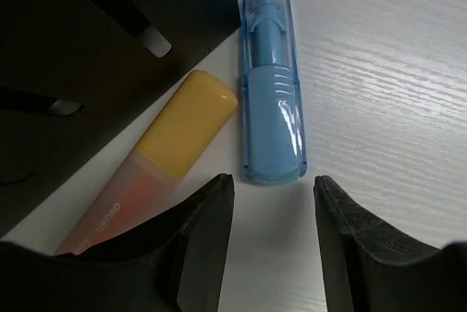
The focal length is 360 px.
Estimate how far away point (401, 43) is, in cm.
16.3
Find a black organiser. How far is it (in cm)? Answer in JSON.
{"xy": [80, 54], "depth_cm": 8.5}
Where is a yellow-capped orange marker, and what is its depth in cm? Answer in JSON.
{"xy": [164, 157], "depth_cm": 14.0}
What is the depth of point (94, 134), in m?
0.134
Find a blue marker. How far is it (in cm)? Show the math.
Pixel: (273, 81)
Edge pixels: (241, 84), (299, 83)
Apparent size = sqrt((299 - 241)**2 + (84 - 83)**2) = 58 px
True size ~ 2.4 cm
Distance from the camera = focal length * true size / apparent size = 360 * 2.4 / 58 = 14.9 cm
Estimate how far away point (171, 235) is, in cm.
8.4
